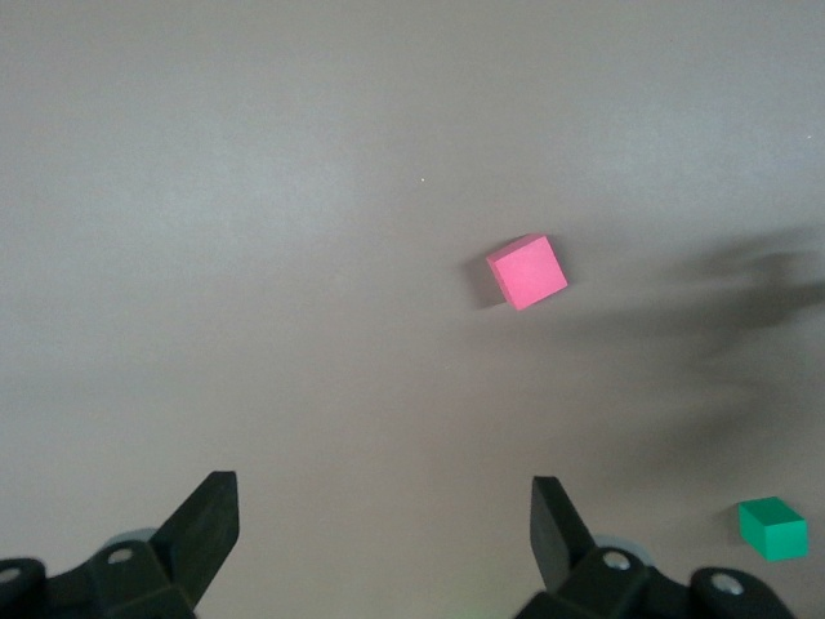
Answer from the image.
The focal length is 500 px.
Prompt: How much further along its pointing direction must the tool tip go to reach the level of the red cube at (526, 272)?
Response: 0.365 m

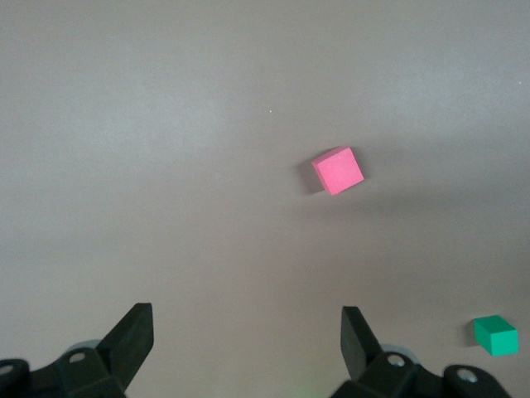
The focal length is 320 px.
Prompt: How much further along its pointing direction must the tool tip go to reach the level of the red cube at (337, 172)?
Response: 0.365 m

